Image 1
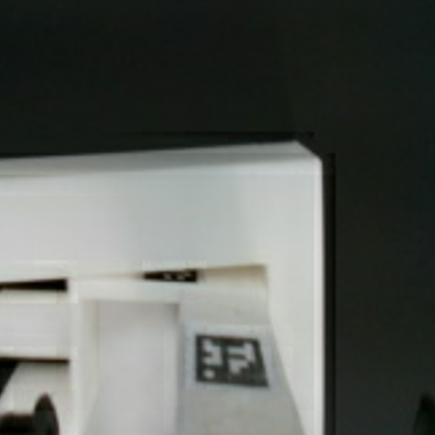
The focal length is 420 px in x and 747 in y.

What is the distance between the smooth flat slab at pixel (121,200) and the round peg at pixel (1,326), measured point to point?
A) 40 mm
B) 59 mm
B) 59 mm

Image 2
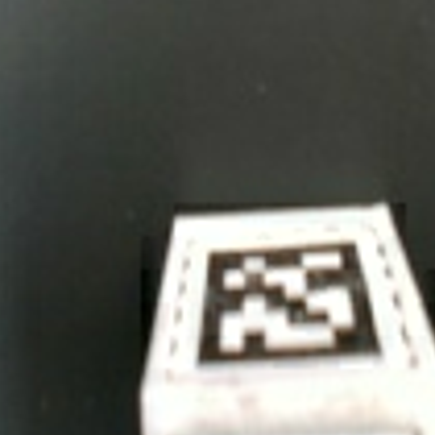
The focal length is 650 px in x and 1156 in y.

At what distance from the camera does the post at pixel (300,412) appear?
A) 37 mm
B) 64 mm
B) 64 mm

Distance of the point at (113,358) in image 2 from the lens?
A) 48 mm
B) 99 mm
B) 99 mm

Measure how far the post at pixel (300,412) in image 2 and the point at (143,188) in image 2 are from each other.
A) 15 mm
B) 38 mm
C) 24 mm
B) 38 mm

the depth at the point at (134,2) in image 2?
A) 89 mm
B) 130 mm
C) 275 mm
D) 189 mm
A) 89 mm

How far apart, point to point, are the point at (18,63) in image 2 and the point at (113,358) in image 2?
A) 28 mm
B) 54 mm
A) 28 mm

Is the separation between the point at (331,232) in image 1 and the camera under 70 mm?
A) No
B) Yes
A) No

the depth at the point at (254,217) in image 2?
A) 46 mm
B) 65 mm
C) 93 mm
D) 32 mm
C) 93 mm

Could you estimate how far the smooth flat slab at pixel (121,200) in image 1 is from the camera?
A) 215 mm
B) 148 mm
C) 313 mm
B) 148 mm

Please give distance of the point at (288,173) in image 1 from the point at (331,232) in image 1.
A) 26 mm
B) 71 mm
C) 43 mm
C) 43 mm

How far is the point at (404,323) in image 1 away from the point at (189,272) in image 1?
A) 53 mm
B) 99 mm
B) 99 mm

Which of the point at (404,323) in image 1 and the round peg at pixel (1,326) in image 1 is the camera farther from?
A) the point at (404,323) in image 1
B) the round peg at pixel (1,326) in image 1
A) the point at (404,323) in image 1

